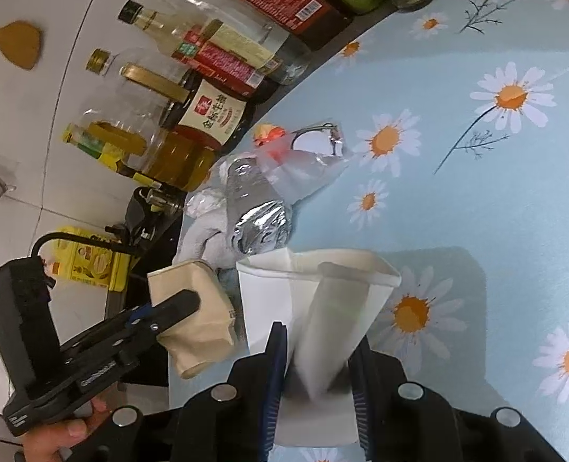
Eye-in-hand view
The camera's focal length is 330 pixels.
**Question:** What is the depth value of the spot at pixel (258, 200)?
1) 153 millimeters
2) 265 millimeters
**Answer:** 2)

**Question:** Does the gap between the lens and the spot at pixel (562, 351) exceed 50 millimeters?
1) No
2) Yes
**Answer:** 2)

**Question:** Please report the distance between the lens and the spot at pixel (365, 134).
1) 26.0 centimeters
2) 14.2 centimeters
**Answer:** 1)

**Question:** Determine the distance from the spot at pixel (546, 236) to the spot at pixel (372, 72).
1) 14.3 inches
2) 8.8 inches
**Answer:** 2)

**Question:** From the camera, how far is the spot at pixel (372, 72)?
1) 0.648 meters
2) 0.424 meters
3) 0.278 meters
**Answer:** 3)

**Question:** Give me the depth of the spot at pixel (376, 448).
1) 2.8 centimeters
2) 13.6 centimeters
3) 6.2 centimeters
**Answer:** 3)

